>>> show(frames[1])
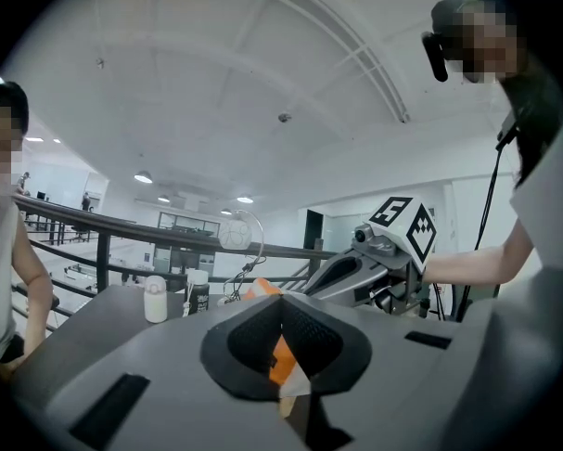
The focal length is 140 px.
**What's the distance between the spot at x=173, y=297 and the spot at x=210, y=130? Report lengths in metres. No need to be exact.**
3.7

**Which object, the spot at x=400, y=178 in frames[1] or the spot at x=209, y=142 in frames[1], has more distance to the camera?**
spot at x=209, y=142 in frames[1]

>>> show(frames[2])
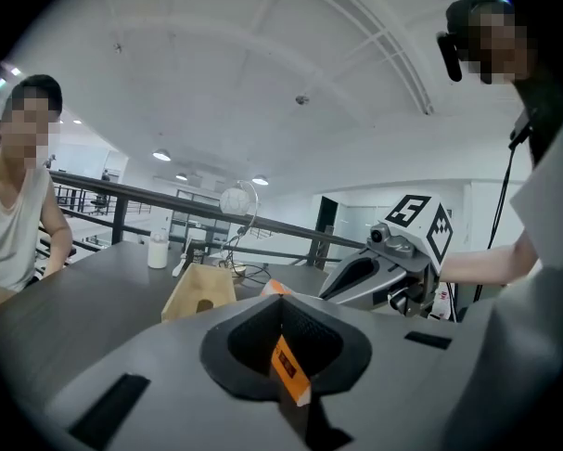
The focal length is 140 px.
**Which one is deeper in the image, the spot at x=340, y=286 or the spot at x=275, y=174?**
spot at x=275, y=174

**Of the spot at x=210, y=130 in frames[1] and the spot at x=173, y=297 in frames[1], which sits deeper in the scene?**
spot at x=210, y=130 in frames[1]

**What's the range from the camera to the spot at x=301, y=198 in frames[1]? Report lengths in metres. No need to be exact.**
4.0

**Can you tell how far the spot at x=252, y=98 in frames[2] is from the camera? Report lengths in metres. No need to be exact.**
2.4

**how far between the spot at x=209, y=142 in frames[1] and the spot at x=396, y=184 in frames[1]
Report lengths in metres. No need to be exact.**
4.4

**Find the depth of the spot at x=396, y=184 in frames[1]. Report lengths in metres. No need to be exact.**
2.1

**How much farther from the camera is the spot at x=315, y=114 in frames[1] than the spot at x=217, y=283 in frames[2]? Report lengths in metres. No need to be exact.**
2.0

